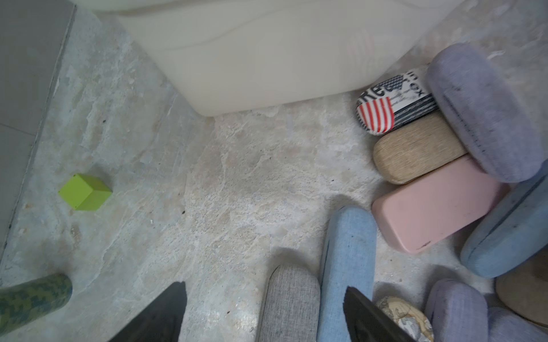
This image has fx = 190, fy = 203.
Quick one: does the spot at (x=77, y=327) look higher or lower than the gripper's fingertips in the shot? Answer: lower
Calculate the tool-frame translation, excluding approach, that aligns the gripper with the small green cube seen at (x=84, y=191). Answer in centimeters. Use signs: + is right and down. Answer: -21.0, 2.3
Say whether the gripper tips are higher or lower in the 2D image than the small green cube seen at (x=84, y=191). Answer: lower
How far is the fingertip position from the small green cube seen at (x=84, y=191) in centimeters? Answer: 24.7
